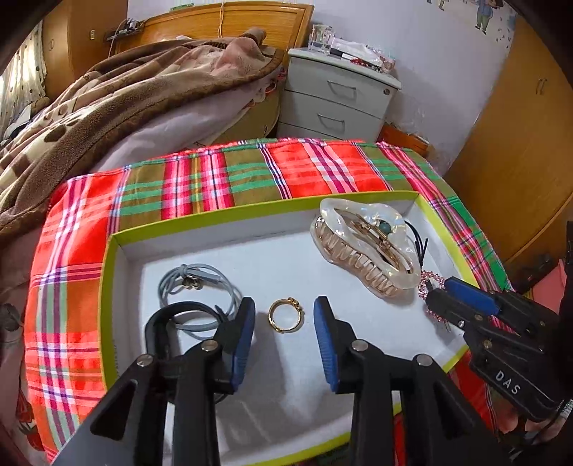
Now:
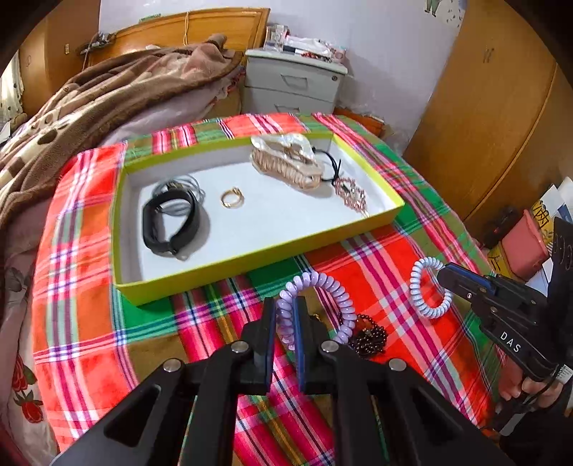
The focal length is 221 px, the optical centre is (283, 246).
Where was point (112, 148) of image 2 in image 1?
[111, 176]
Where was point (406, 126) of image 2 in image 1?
[449, 149]
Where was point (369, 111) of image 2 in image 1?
[415, 130]
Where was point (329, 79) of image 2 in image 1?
[380, 92]
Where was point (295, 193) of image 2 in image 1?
[374, 301]
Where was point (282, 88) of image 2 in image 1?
[328, 96]
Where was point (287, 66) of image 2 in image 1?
[334, 72]
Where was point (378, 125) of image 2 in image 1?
[422, 146]
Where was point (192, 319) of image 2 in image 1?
out of view
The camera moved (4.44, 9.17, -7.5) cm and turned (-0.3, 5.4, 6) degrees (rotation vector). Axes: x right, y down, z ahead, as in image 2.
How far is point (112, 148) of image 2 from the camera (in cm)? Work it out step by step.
Same point in image 1: (111, 176)
Lens distortion: too large to triangulate
Depth ~ 23.8 cm
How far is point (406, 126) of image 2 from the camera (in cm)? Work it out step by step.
Same point in image 1: (449, 149)
Lens distortion: too large to triangulate
Depth ~ 112.0 cm
